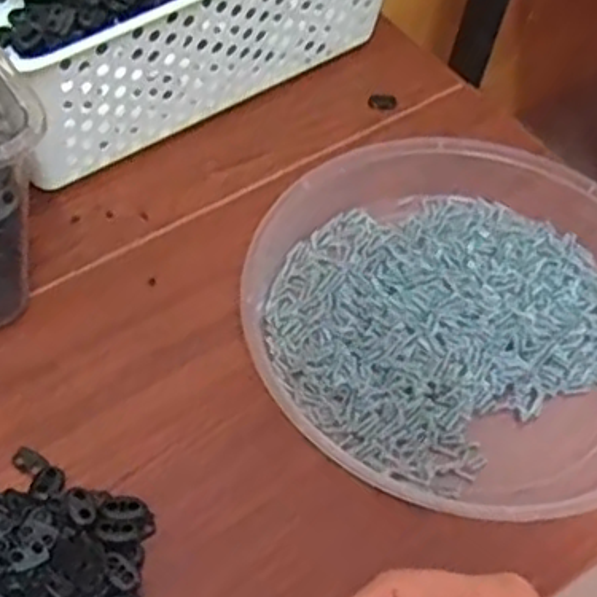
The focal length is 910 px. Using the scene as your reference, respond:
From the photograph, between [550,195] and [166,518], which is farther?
[550,195]

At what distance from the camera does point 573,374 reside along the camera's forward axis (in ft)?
1.658

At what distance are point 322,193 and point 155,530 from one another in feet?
0.732

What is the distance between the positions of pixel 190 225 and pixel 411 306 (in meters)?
0.141

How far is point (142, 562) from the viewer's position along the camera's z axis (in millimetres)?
417

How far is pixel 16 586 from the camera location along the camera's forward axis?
39.4 cm

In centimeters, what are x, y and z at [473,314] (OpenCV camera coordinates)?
(9.3, 0.9, 50.7)

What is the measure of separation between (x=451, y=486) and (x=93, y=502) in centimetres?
17.7

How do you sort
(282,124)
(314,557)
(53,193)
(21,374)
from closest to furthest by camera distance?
1. (314,557)
2. (21,374)
3. (53,193)
4. (282,124)

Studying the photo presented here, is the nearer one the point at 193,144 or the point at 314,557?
the point at 314,557

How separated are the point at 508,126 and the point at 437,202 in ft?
0.308

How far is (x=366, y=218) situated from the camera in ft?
1.832

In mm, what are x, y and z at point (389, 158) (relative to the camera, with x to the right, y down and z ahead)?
(53, -84, 562)

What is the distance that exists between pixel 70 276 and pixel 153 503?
0.146m

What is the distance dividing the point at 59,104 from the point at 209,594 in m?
0.271

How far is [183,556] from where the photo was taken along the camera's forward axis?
16.75 inches

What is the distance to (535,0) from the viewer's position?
50.92 inches

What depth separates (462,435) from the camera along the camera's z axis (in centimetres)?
47.9

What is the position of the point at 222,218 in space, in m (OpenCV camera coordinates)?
(-0.047, -0.048, 0.556)

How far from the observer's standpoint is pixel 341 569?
42.1 cm

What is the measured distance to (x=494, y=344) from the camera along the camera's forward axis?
503 mm

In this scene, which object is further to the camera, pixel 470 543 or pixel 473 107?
pixel 473 107

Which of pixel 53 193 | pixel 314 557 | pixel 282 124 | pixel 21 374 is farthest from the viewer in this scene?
pixel 282 124
